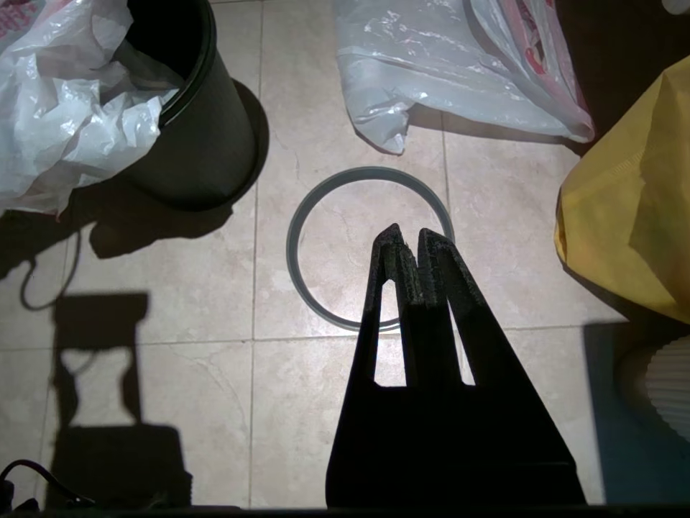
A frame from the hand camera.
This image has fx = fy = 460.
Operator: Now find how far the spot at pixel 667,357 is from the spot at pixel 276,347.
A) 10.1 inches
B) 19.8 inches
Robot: B) 19.8 inches
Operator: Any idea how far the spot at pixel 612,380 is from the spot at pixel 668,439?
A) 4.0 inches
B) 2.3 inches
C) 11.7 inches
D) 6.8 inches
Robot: A) 4.0 inches
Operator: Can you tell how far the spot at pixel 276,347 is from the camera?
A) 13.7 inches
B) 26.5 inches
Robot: B) 26.5 inches
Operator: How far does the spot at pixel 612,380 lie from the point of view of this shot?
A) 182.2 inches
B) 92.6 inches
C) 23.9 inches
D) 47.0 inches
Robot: C) 23.9 inches
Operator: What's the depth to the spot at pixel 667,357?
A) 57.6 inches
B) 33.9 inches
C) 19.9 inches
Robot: C) 19.9 inches
